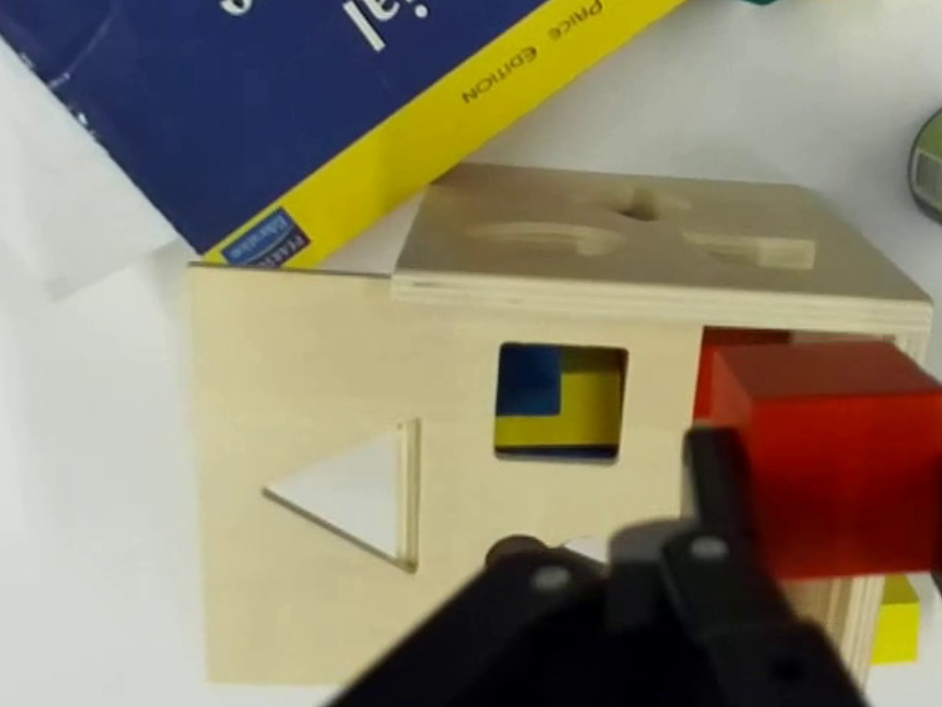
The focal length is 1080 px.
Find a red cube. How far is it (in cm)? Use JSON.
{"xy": [851, 479], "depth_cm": 15.7}
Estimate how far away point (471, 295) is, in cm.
26.9
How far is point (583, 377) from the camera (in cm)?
39.0
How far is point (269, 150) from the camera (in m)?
0.34
